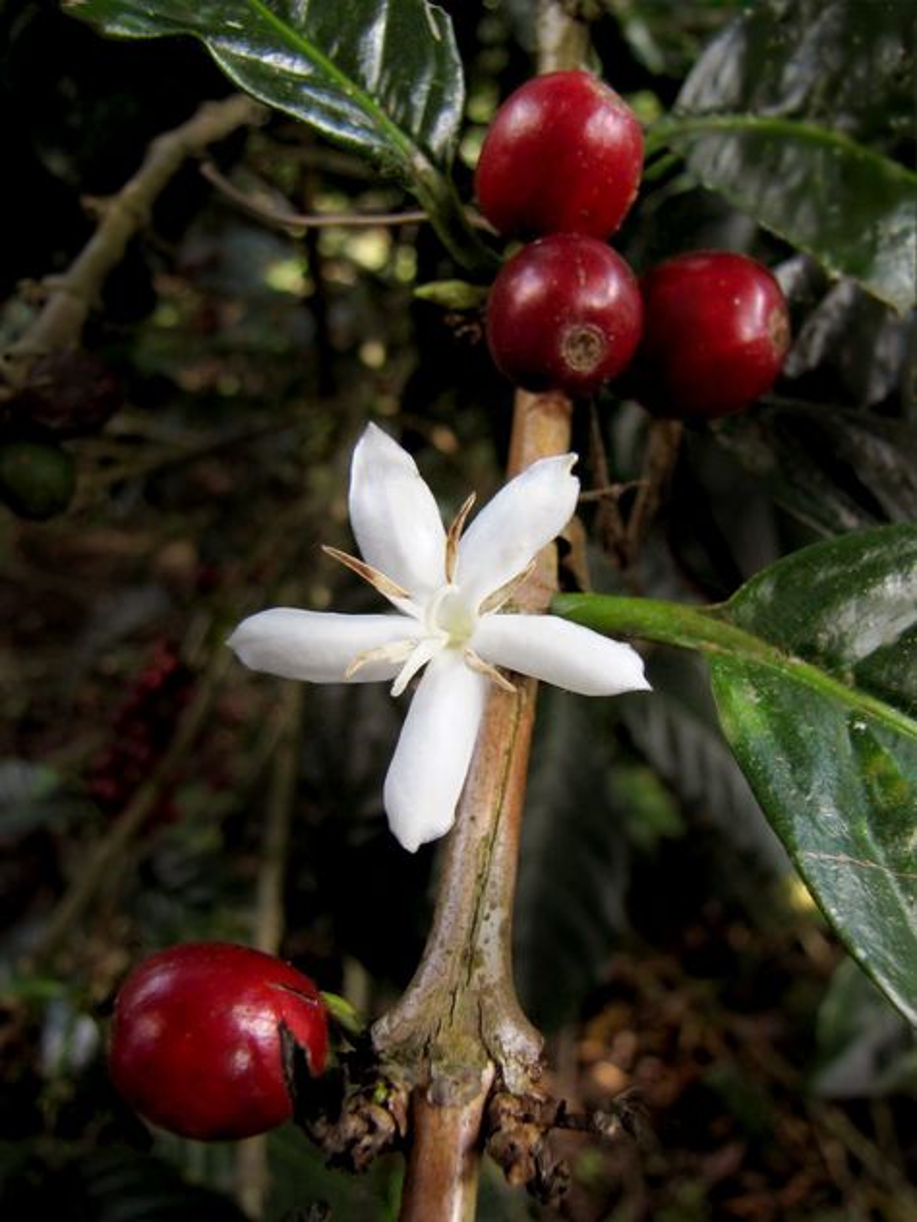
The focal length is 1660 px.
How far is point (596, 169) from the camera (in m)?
0.132
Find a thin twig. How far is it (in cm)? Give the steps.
Position in the image: (304, 217)
Edge pixels: (204, 176), (428, 219)
Size in pixels = √((428 − 204)² + (219 − 176)²) = 228 px
True size ≈ 2.3 cm
Distance = focal length × true size ÷ size in pixels = 1660 × 2.3 ÷ 228 = 16.7 cm
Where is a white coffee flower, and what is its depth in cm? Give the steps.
Position in the image: (442, 623)
Edge pixels: (391, 828), (534, 465)
Size in pixels = √((534 − 391)² + (828 − 465)²) = 390 px
True size ≈ 2.7 cm
Distance = focal length × true size ÷ size in pixels = 1660 × 2.7 ÷ 390 = 11.5 cm
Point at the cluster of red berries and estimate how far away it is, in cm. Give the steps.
Position in the image: (592, 285)
Edge pixels: (496, 115), (724, 412)
Size in pixels = √((724 − 496)² + (412 − 115)²) = 374 px
True size ≈ 3.0 cm
Distance = focal length × true size ÷ size in pixels = 1660 × 3.0 ÷ 374 = 13.3 cm
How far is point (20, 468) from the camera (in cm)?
16.2
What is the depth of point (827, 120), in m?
0.149
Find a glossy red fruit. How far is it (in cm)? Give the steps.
Position in the image: (213, 1039)
Edge pixels: (111, 1074), (322, 1002)
Size in pixels = √((322 − 111)² + (1074 − 1002)²) = 223 px
True size ≈ 1.5 cm
Distance = focal length × true size ÷ size in pixels = 1660 × 1.5 ÷ 223 = 11.2 cm
